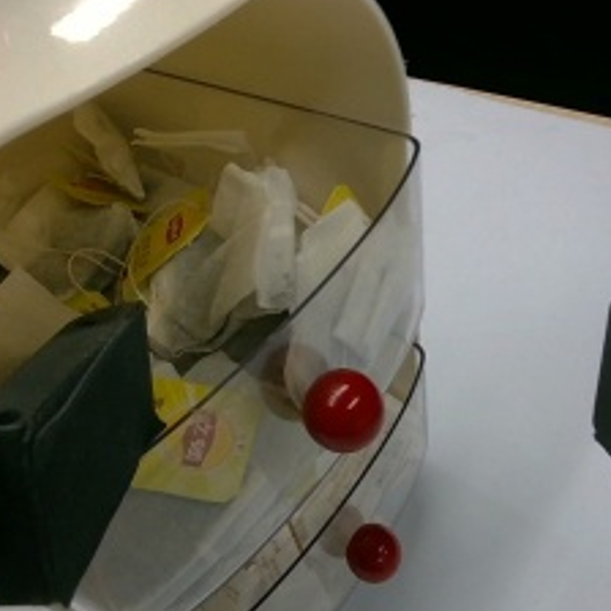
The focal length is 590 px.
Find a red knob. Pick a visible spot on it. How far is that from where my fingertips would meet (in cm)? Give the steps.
Where the fingertips would meet: pixel (381, 326), depth ≈ 11.2 cm
Red knob: pixel (372, 546), depth ≈ 19.1 cm
Ahead = object depth - fingertip depth = 19.1 - 11.2 = 7.9 cm
Right of the fingertips ≈ 0.5 cm
Down from the fingertips ≈ 7.6 cm
Straight-line distance = sqrt(ahead^2 + right^2 + down^2) = sqrt(7.9^2 + 0.5^2 + 7.6^2) = 11.0 cm
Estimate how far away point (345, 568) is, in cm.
19.8
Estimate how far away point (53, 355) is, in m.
0.077
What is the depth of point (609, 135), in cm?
42.5
